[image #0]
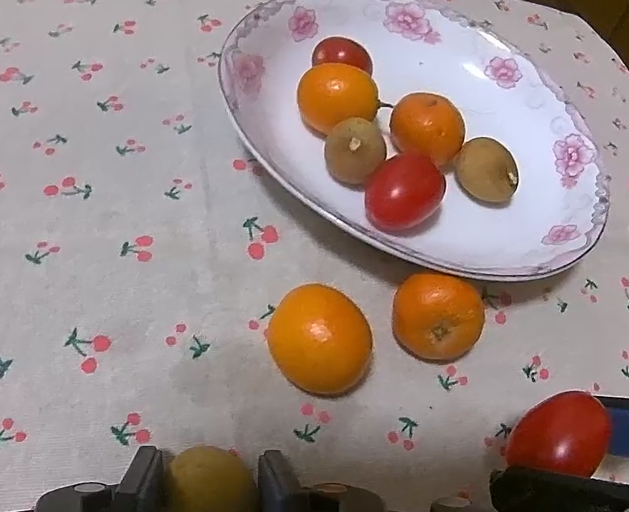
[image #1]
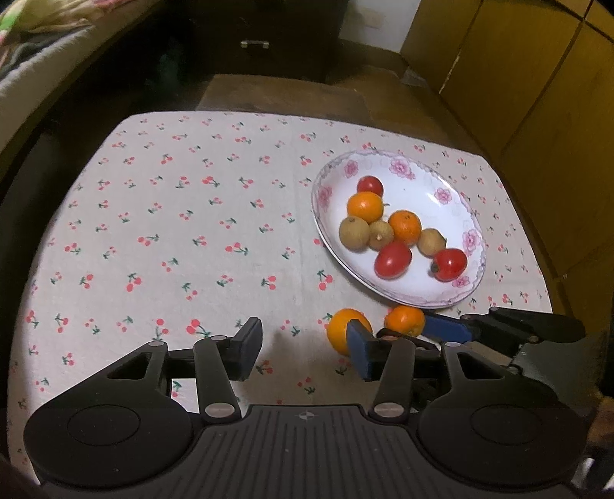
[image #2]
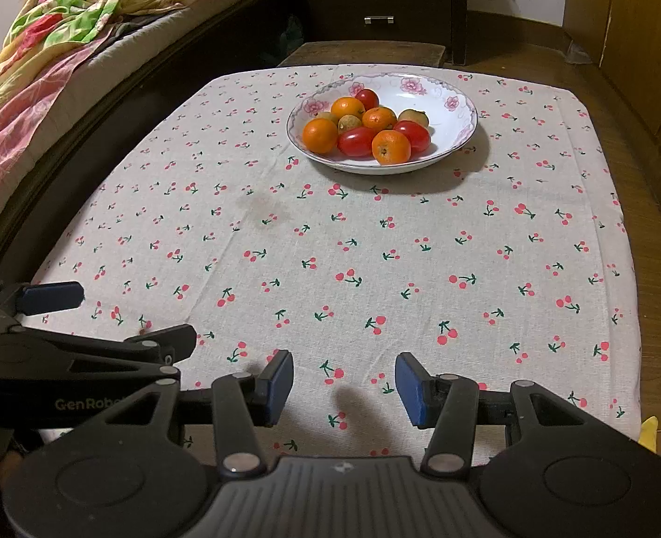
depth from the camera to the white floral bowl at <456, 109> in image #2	0.312 m
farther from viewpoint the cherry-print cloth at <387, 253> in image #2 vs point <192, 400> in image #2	The cherry-print cloth at <387, 253> in image #2
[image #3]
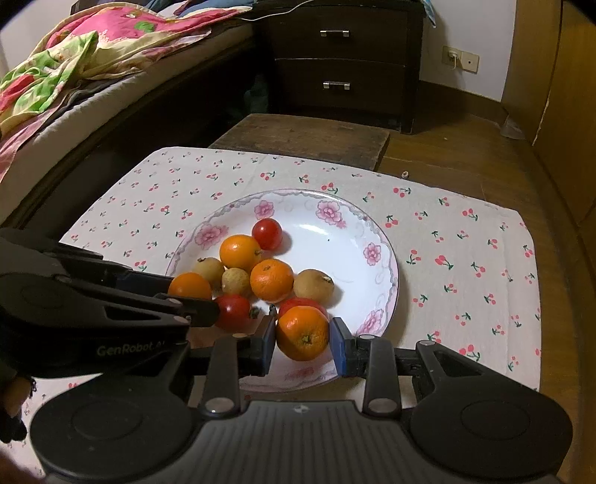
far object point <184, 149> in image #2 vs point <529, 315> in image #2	Point <184, 149> in image #2
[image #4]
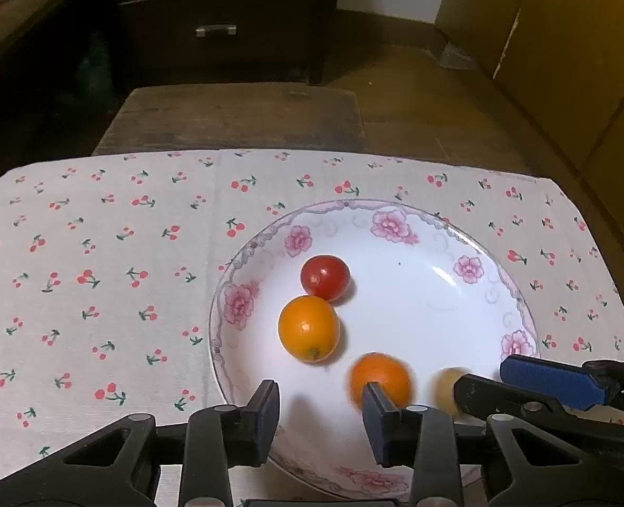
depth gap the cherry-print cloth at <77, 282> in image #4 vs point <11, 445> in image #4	0.078 m
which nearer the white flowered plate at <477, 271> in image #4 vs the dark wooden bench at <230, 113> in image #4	The white flowered plate
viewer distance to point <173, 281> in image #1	0.215 m
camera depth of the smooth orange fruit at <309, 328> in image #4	0.196 m
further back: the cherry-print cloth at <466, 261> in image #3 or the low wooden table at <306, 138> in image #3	The low wooden table
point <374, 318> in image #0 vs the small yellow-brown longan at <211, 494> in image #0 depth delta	0.080 m
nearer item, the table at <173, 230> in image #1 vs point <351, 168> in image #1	The table at <173, 230> in image #1
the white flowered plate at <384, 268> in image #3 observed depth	0.204 m
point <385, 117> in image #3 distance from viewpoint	0.875 m
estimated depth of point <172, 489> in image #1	0.034 m
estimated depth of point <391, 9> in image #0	0.294 m
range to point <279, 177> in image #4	0.309 m
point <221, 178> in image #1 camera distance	0.282 m
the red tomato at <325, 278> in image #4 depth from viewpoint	0.222 m
